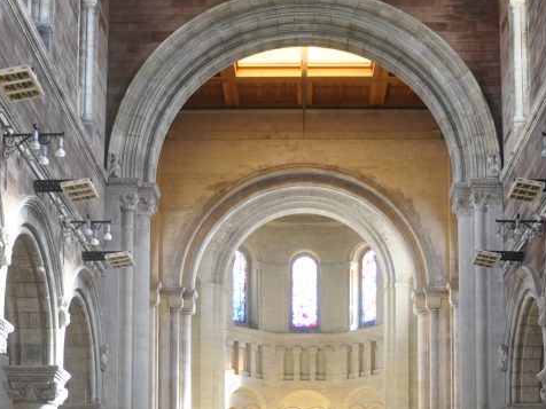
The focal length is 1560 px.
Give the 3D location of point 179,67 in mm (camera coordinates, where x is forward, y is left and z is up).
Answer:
(31774, 1897, 2794)

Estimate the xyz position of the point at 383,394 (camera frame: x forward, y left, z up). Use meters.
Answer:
(53.22, -3.78, -6.51)

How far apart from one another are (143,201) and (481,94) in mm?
7074

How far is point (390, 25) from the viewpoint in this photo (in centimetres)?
3178

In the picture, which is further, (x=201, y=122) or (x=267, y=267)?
(x=267, y=267)

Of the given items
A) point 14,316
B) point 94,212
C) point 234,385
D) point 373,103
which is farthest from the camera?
point 234,385

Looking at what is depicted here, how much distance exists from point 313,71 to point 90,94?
11.0 meters

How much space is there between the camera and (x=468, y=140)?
102 ft

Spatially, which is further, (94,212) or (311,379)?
(311,379)

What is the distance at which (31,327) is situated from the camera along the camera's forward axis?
24802 mm

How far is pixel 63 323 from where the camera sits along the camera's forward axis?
25325mm

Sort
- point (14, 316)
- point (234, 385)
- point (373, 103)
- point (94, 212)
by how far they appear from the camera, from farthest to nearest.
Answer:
point (234, 385) → point (373, 103) → point (94, 212) → point (14, 316)

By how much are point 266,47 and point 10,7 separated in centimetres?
1127

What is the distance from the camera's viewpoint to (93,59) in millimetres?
29739

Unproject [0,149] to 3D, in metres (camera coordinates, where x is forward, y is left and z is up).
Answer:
(21.01, 3.65, 0.74)

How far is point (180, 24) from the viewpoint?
31.8 m

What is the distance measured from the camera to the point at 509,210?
29.9 meters

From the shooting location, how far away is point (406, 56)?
105 feet

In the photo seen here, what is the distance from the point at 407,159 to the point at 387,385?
9116mm

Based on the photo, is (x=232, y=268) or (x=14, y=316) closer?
(x=14, y=316)

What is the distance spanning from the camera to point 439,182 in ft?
137

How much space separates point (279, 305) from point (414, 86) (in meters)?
26.9

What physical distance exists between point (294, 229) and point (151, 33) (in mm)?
26851
